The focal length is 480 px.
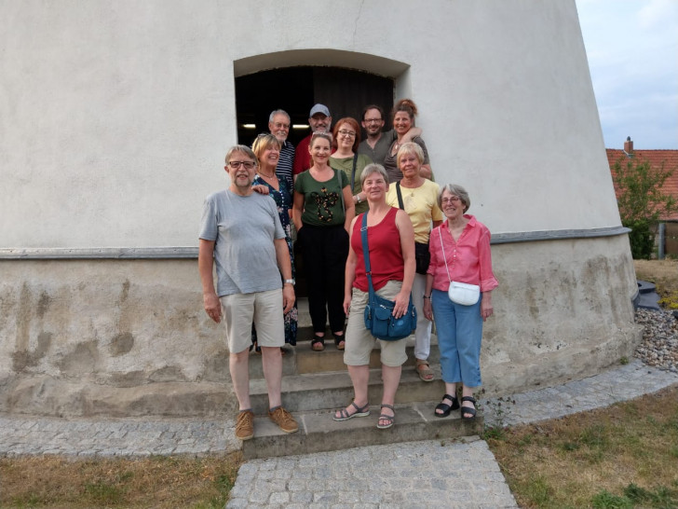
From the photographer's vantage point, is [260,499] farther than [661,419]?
No

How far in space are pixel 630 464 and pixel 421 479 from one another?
157 cm

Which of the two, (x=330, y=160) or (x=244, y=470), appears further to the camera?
(x=330, y=160)

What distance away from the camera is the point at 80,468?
3574mm

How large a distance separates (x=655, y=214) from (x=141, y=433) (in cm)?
1682

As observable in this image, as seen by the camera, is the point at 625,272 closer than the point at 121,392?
No

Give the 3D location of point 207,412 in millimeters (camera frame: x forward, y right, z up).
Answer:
(4316, -1186, -1420)

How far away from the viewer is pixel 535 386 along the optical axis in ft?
16.2

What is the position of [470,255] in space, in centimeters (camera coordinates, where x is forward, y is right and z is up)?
(364, 100, -1)

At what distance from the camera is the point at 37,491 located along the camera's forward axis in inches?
129

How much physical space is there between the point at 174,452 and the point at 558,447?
3001 mm

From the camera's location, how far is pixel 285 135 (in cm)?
436

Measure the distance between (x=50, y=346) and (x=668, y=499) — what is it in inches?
198

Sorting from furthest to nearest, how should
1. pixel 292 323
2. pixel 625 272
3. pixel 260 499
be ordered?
pixel 625 272 > pixel 292 323 > pixel 260 499

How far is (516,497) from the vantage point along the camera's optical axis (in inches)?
123

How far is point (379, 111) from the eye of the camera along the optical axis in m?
4.67

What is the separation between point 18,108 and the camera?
464 centimetres

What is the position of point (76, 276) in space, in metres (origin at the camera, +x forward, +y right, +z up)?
(4.46, -2.44, -0.20)

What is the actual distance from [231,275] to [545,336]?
138 inches

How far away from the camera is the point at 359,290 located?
11.9 ft

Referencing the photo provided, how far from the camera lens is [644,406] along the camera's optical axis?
14.6 feet

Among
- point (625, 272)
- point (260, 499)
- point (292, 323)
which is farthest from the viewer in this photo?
point (625, 272)

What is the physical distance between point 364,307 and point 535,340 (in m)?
2.46
